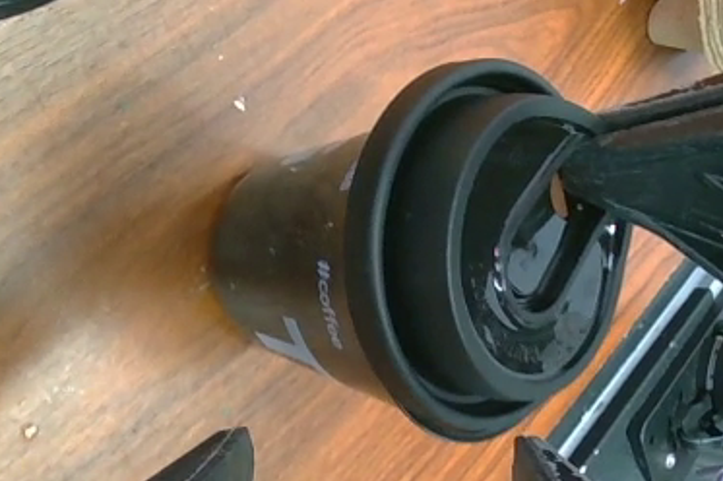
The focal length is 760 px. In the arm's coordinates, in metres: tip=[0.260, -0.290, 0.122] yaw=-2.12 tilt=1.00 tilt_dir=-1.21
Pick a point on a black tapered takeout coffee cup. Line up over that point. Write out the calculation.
Black tapered takeout coffee cup: at (402, 258)
Going straight down, the gripper lands at: (132, 375)
Gap right in the picture ≈ 0.013 m
Gap up in the picture ≈ 0.038 m
Picture right, in the arm's axes = (cos(yaw), sin(yaw)) = (cos(-2.12), sin(-2.12)) = (-0.522, -0.853)
Picture up, in the arm's axes = (-sin(yaw), cos(yaw)) = (0.853, -0.522)
Move = gap right × picture right + gap up × picture up = 0.013 × (-0.522, -0.853) + 0.038 × (0.853, -0.522) = (0.026, -0.031) m
Target = tip + move = (0.260, -0.290) + (0.026, -0.031) = (0.286, -0.321) m
Distance to move = √(0.026² + (-0.031)²) = 0.040 m
Already lined up (within 0.02 m)? 0.040 ≥ 0.02, so no
